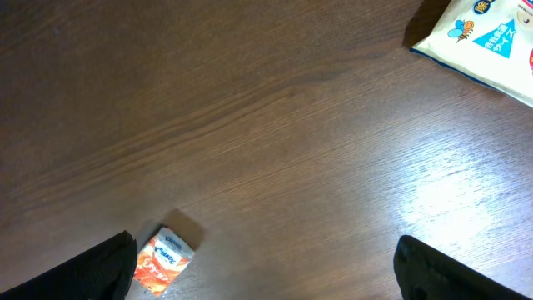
> How far the fingers are from the orange pack at (163, 260)?
291 millimetres
> State the gripper-frame displacement from the fingertips to the white packet at (482, 42).
right: 193 millimetres / up: 59 millimetres / forward: 186 millimetres
